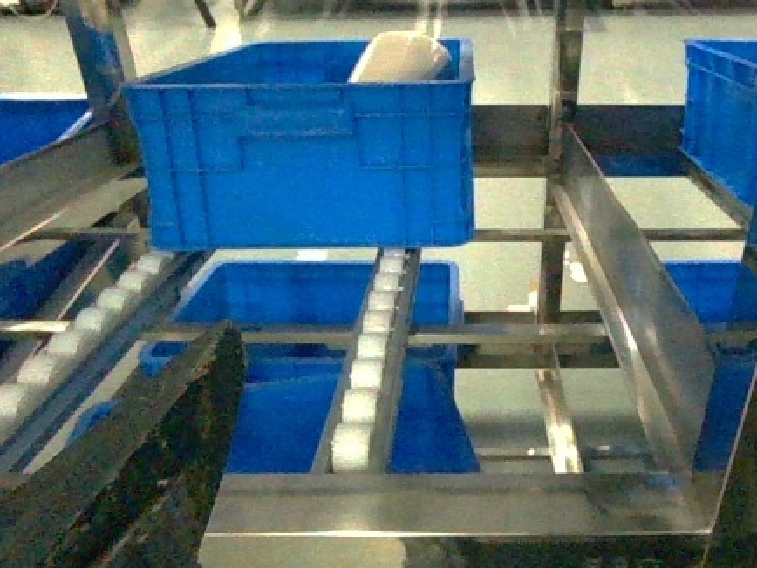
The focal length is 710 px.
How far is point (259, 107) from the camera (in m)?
0.624
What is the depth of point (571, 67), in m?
1.002
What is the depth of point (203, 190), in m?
0.653
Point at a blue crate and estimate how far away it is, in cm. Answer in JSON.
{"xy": [267, 152], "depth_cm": 64.1}
